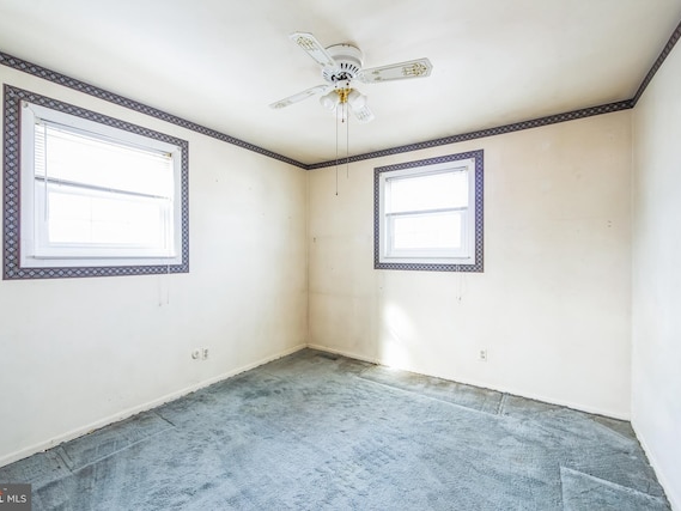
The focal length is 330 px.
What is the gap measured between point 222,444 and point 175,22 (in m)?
2.69

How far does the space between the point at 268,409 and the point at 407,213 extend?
2548 mm

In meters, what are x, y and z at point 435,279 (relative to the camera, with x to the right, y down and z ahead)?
(1.04, 0.27, 3.66)

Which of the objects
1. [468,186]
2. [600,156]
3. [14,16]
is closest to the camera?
[14,16]

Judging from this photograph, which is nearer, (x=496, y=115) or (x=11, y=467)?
(x=11, y=467)

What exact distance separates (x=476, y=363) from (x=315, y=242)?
250 centimetres

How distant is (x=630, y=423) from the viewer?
8.86 feet

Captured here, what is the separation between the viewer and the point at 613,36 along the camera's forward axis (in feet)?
6.40

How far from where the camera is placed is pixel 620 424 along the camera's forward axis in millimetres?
2682

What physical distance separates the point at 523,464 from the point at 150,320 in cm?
305

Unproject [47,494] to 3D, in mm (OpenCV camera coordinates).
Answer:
(-1655, 1350, 1804)

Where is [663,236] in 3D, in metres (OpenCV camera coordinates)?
(2.00, -0.12, 2.09)

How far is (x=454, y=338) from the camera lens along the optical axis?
3542 millimetres

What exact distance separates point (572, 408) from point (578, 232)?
1.54 m

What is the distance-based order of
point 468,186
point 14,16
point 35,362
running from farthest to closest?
point 468,186 → point 35,362 → point 14,16

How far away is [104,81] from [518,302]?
13.0ft

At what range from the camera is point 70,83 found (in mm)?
2335

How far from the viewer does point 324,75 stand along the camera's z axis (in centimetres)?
205

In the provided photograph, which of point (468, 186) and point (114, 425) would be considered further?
point (468, 186)

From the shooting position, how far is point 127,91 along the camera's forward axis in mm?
2558

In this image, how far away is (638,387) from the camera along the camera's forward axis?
2558mm

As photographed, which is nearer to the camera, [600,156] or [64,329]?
[64,329]

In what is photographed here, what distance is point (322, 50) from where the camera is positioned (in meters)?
1.63
